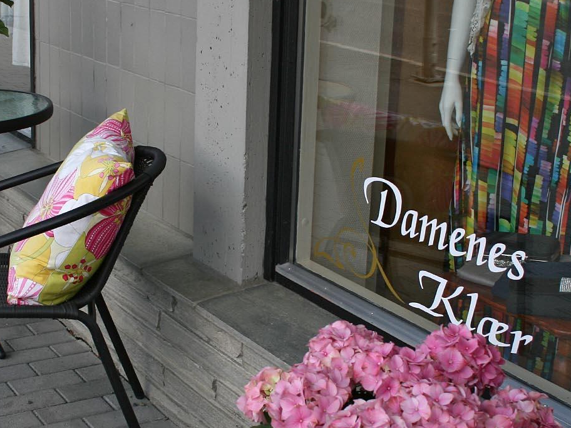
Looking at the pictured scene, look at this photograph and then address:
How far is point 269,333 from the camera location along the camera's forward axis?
3.15m

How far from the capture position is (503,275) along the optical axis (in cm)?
282

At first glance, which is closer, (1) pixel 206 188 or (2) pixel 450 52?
(2) pixel 450 52

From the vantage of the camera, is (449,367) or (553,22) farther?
(553,22)

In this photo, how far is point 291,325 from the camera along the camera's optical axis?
3224 mm

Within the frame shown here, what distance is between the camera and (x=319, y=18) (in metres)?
3.34

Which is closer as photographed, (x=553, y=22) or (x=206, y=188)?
(x=553, y=22)

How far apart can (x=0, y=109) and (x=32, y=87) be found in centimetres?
128

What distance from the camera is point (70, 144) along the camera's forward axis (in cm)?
495

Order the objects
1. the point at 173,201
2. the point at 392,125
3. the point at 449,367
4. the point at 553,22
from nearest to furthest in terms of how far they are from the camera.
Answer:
1. the point at 449,367
2. the point at 553,22
3. the point at 392,125
4. the point at 173,201

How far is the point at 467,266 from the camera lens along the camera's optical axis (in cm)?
292

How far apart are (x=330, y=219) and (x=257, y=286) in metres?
0.33

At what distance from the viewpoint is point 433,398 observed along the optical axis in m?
2.09

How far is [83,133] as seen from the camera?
478 cm

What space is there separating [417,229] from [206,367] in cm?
78

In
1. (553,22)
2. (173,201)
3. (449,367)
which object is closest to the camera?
(449,367)

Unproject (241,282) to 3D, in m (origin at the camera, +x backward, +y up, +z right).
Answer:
(-3.51, -0.22, -0.14)

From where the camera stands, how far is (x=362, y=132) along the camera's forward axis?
328 cm

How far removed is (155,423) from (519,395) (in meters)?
1.64

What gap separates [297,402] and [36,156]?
11.1 feet

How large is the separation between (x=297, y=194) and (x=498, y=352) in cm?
127

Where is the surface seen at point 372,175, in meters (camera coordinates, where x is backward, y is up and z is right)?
(-3.26, 0.11, 0.26)

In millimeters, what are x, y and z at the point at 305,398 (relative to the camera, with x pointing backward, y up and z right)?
(-2126, -357, 39)
